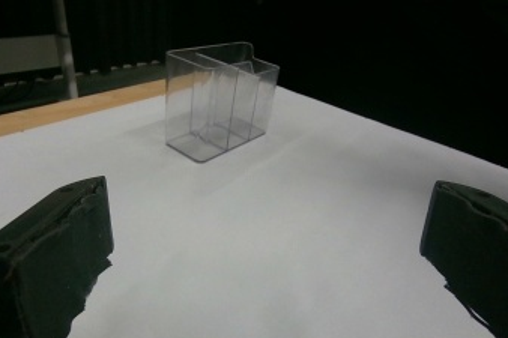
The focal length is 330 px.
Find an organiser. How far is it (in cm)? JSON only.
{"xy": [221, 81], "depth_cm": 31.2}
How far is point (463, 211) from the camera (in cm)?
7.7
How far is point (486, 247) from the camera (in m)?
0.071
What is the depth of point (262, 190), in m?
0.325
